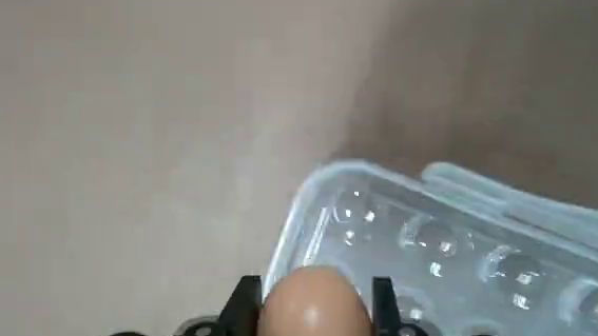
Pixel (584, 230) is 2.3 cm above the table.
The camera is 22.6 cm above the table.
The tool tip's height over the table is 8.1 cm.
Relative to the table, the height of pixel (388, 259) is 0.0 cm.
